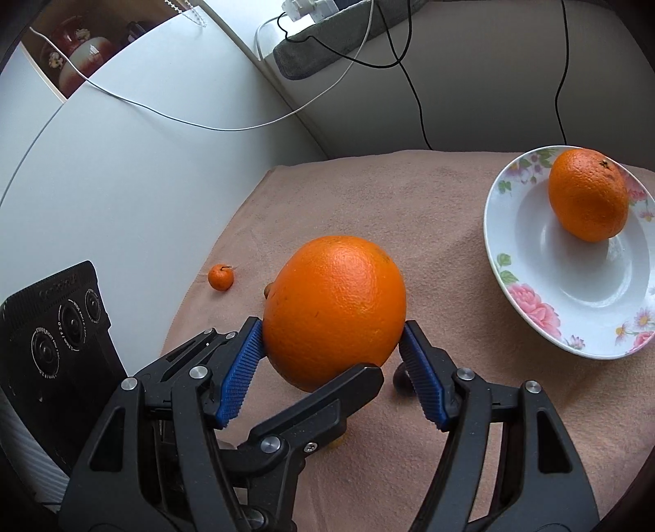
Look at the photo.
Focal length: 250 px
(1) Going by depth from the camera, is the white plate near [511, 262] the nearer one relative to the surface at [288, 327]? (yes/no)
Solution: No.
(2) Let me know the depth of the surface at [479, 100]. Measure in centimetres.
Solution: About 26.5 cm.
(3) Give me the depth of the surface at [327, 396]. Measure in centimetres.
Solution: About 7.6 cm.
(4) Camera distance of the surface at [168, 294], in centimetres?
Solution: About 34.6 cm.
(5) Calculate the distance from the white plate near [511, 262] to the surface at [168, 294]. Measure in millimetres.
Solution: About 438 mm.
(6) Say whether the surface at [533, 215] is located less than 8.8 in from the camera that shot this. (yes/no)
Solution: Yes.
